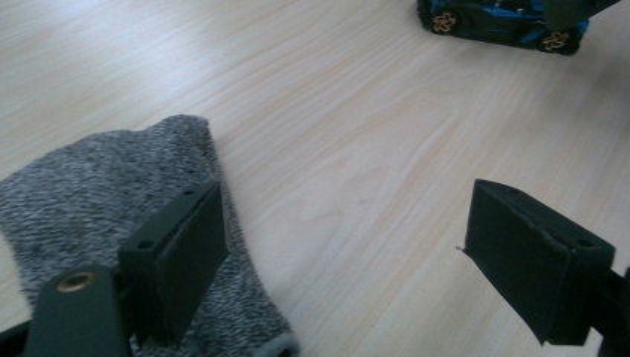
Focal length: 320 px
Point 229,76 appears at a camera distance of 23.0 cm.
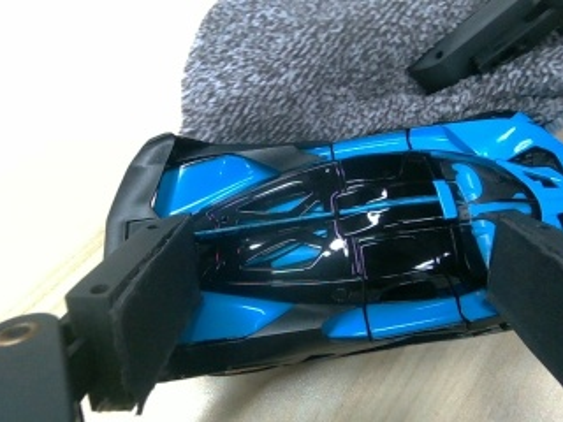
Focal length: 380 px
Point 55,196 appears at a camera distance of 15.0 cm.
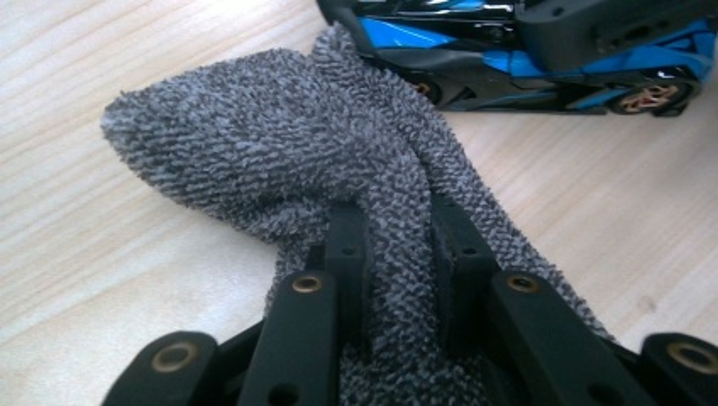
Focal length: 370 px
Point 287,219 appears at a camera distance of 8.5 cm.
